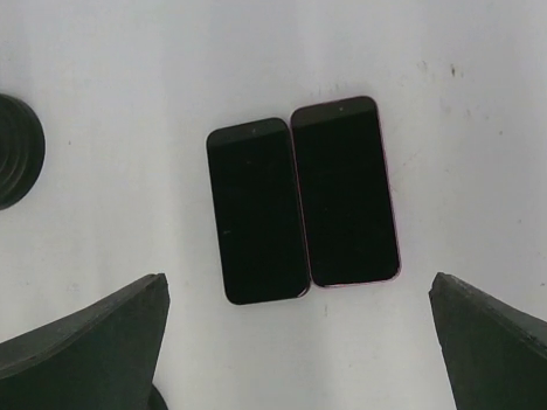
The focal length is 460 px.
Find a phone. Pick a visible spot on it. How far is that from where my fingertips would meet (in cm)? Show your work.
Where the fingertips would meet: pixel (298, 284), depth ~ 14.9 cm
Phone: pixel (341, 171), depth ~ 36.0 cm
Ahead = object depth - fingertip depth = 36.0 - 14.9 = 21.1 cm
Right of the fingertips ~ 3.2 cm
Down from the fingertips ~ -6.5 cm
Straight-line distance = sqrt(ahead**2 + right**2 + down**2) = sqrt(21.1**2 + 3.2**2 + (-6.5)**2) = 22.3 cm
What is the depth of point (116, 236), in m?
0.402
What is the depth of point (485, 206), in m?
0.344
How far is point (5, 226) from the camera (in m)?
0.425
